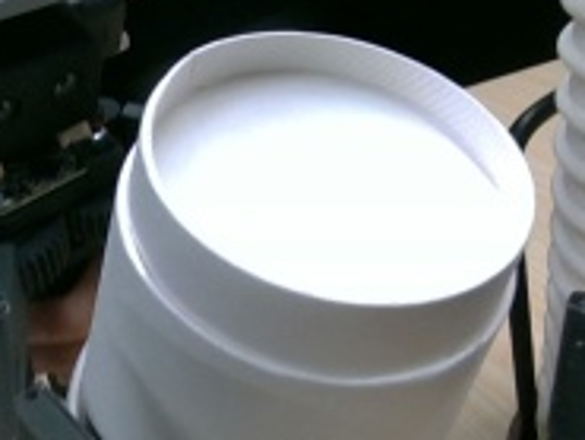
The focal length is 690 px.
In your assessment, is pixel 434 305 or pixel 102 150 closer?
pixel 434 305

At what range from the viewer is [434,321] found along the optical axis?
3.50 inches

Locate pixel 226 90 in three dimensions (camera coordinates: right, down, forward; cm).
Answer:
(-1.1, -2.1, 11.2)

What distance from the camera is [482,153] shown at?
0.12 meters

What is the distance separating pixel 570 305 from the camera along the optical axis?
0.09 metres

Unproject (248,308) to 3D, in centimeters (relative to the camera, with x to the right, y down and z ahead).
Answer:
(-0.6, 1.1, 8.6)

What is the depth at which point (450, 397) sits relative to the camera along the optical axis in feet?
0.35

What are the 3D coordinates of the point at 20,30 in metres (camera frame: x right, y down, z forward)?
(-0.068, -0.047, 0.170)

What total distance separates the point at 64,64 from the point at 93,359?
0.276 feet

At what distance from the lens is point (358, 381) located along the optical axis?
0.09m

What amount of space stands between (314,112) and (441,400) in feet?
0.16

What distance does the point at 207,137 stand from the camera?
10.5cm

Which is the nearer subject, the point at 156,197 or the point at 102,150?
the point at 156,197

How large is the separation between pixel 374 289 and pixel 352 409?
0.02 metres

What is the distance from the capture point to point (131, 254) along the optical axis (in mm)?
98

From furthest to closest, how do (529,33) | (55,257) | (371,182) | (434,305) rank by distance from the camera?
(529,33)
(55,257)
(371,182)
(434,305)

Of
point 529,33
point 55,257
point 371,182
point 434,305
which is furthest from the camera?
point 529,33

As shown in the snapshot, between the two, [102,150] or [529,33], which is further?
[529,33]

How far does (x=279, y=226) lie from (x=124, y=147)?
11.9 centimetres

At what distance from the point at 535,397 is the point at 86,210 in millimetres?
161

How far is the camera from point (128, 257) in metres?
0.10

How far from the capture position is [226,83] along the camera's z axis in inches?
4.46
